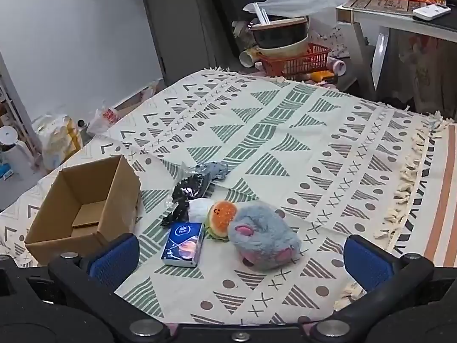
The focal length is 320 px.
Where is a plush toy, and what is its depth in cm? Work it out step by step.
Location: (258, 233)
Opposite edges: (236, 212), (286, 262)
Span in pixels = √((286 - 236)² + (262 - 212)²) = 71 px
True span ≈ 9.7 cm
Depth = focal length × true span / span in pixels = 320 × 9.7 / 71 = 43.7 cm
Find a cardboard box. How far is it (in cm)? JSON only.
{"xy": [87, 208], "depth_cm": 59.6}
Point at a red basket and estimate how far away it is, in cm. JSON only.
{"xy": [315, 61], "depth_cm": 88.0}
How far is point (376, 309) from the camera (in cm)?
6.2
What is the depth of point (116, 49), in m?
1.674
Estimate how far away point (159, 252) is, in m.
0.484
